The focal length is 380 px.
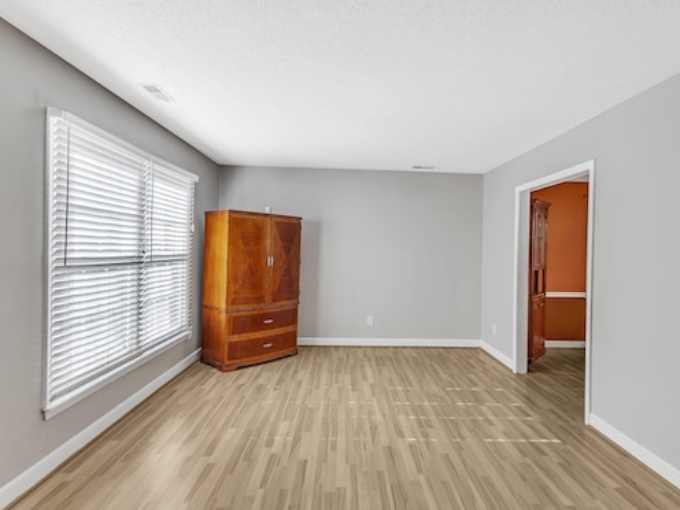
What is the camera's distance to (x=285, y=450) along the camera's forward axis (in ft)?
8.32

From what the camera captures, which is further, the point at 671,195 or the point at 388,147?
the point at 388,147

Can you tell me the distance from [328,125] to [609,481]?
3261 millimetres

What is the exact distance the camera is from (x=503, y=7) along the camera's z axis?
1.65m

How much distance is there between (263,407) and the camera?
323 cm

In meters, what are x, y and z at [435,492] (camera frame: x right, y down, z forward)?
(0.53, 1.32, 2.08)

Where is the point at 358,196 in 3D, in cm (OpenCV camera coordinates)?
(27, -82, 528)

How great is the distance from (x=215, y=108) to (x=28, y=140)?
1291 millimetres

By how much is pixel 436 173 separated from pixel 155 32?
404cm

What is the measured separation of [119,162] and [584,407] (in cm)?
424

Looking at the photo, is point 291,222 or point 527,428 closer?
point 527,428

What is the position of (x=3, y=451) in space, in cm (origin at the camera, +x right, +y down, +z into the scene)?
(-169, 99, 199)

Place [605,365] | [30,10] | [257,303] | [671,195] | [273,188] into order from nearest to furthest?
1. [30,10]
2. [671,195]
3. [605,365]
4. [257,303]
5. [273,188]

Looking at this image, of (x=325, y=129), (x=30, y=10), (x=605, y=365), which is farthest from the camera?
(x=325, y=129)

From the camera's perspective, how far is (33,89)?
2162 millimetres

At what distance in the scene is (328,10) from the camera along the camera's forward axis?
1733 millimetres

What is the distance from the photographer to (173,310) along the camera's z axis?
392 cm

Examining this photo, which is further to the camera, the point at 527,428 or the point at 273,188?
the point at 273,188

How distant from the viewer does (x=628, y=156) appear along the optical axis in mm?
2576

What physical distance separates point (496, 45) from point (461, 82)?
0.45m

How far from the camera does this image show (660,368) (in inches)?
90.6

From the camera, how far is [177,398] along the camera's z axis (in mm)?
3437

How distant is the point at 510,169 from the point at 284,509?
13.7ft
